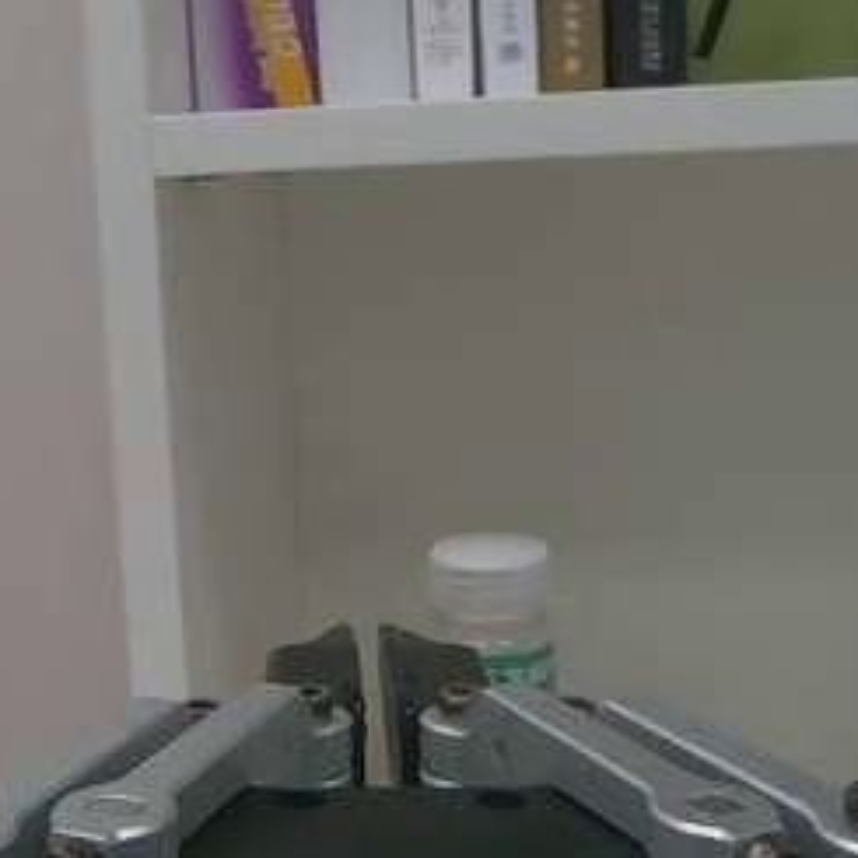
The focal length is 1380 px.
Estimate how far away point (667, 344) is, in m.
0.63
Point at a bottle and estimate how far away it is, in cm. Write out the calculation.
Location: (485, 579)
Edge pixels: (434, 616), (546, 608)
Size in the image = sqrt((546 - 434)^2 + (616 - 608)^2) = 112 px
Actual size: about 3.5 cm
Depth = focal length * actual size / size in the image = 1380 * 3.5 / 112 = 43.1 cm
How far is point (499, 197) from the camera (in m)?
0.63
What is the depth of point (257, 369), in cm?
56.6
